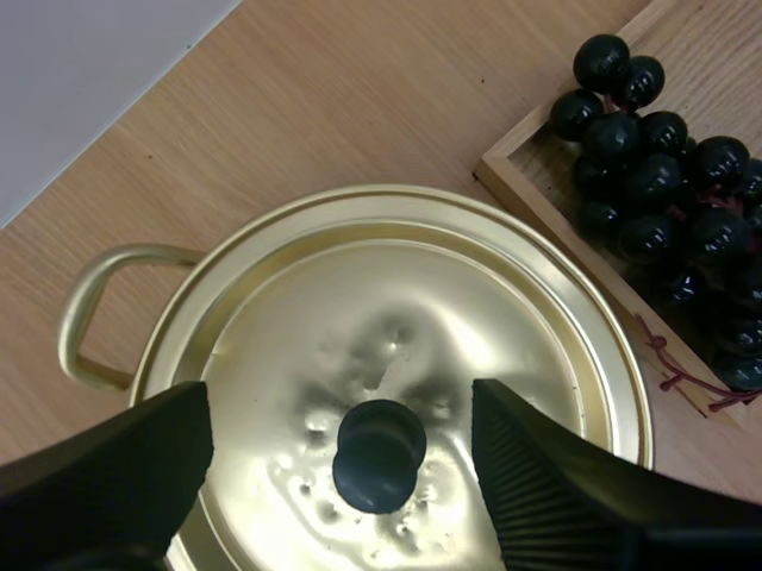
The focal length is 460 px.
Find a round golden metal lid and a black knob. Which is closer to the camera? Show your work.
Round golden metal lid: pixel (400, 294), depth ≈ 15.4 cm
Black knob: pixel (382, 437), depth ≈ 12.3 cm
Depths: 12.3 < 15.4
Closer to the camera: black knob
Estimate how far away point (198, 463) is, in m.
0.108
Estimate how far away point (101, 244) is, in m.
0.235
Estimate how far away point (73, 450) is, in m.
0.074
